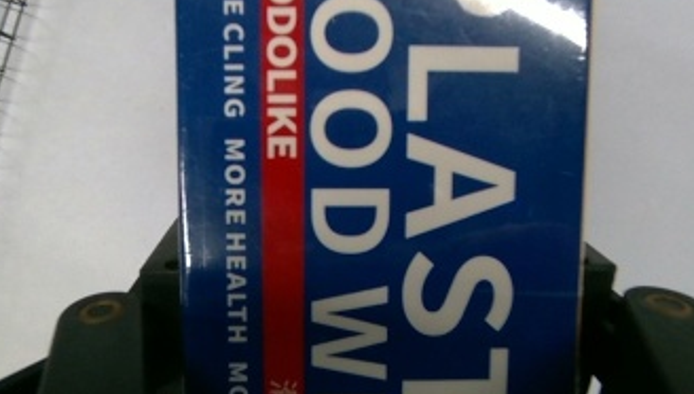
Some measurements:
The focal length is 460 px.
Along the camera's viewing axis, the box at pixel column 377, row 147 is 0.053 metres out.
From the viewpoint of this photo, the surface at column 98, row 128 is 0.172 metres away.
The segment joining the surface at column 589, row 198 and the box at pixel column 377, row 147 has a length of 0.153 metres.
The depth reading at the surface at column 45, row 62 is 0.171 metres.
